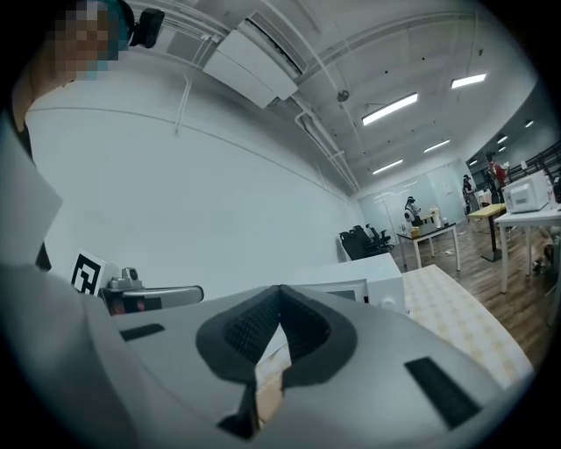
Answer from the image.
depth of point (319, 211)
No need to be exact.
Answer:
7 ft
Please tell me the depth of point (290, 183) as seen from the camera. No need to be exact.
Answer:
5 ft
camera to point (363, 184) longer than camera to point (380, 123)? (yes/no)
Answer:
Yes
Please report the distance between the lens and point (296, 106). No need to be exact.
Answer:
5 ft
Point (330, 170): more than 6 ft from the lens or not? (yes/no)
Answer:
Yes
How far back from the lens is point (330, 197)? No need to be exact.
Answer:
9 ft
